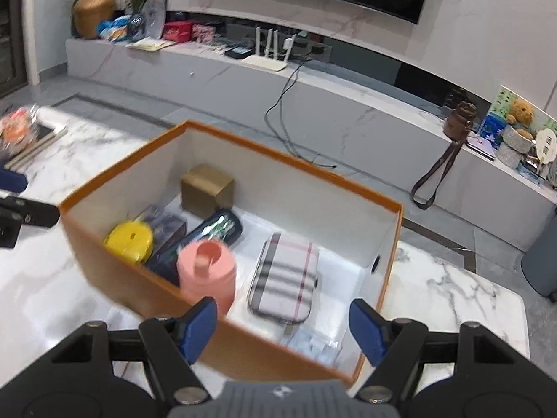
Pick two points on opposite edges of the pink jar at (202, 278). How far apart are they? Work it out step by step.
Real span ~ 5.2 cm
Endpoints: (179, 278), (235, 278)
Span in pixels = 235 - 179 = 56 px
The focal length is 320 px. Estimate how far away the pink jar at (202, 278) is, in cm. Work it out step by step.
Depth = focal length * real span / span in pixels = 320 * 5.2 / 56 = 29.7 cm
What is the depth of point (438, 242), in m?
1.105
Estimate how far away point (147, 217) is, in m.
0.364
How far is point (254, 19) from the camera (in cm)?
133.3
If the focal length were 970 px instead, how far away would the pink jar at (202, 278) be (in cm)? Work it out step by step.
Depth = focal length * real span / span in pixels = 970 * 5.2 / 56 = 90.1 cm
